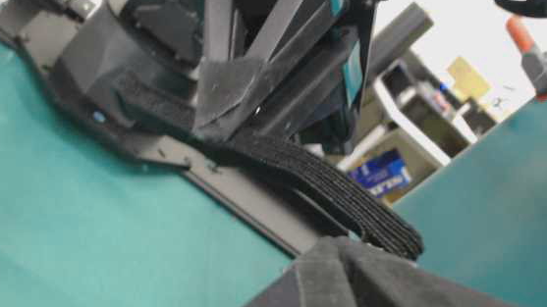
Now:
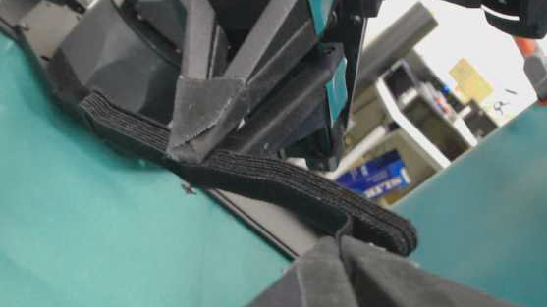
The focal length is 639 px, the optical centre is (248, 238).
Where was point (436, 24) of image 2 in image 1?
[432, 23]
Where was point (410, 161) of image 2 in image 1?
[411, 159]
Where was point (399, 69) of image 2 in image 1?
[396, 68]
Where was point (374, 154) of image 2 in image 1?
[374, 154]
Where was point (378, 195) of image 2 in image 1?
[379, 194]
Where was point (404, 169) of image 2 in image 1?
[404, 167]
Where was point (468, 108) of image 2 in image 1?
[467, 105]
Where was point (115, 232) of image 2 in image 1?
[119, 236]
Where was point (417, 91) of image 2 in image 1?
[415, 90]
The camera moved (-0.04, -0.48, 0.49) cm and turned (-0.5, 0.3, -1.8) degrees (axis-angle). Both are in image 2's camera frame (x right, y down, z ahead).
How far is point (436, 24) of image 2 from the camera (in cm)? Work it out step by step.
In image 1: (432, 23)
Lens distortion: small
Without the rotation = (432, 23) rotated by (0.5, -0.3, 1.8) degrees = (436, 23)
Disparity in y = 23 - 24 = -1 px, too small to triangulate
Depth by eye ≈ 266.1 cm
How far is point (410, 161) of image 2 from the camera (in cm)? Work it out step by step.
In image 1: (411, 159)
Lens distortion: small
Without the rotation = (411, 159) rotated by (0.5, -0.3, 1.8) degrees = (410, 159)
Disparity in y = 159 - 161 = -2 px, too small to triangulate
Depth by eye ≈ 284.6 cm
